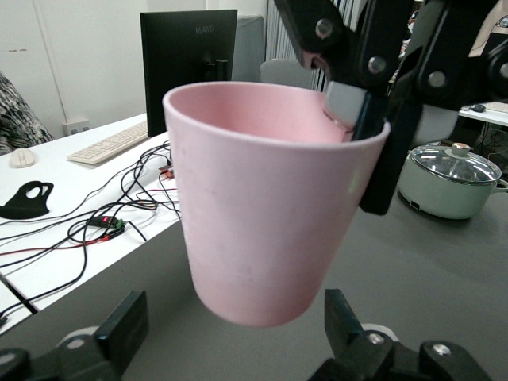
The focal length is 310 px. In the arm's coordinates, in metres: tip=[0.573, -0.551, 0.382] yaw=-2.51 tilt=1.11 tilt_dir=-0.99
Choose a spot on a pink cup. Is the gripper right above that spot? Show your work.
Pink cup: pixel (272, 184)
Where the gripper would land: (237, 310)
Gap right in the picture: about 0.011 m
Gap up in the picture: about -0.009 m, ignoring height (the point only appears above the landing spot because of the viewpoint)
Picture right, in the arm's axes = (cos(yaw), sin(yaw)) = (cos(-2.51), sin(-2.51)) = (-0.807, -0.590)
Picture up, in the arm's axes = (-sin(yaw), cos(yaw)) = (0.590, -0.807)
Move = gap right * picture right + gap up * picture up = 0.011 * (-0.807, -0.590) + (-0.009) * (0.590, -0.807) = (-0.014, 0.001) m
New position = tip + move = (0.573, -0.551) + (-0.014, 0.001) = (0.559, -0.550) m
Distance to move = sqrt((-0.014)^2 + 0.001^2) = 0.014 m
Lined up (within 0.02 m)? 0.014 < 0.02, so yes
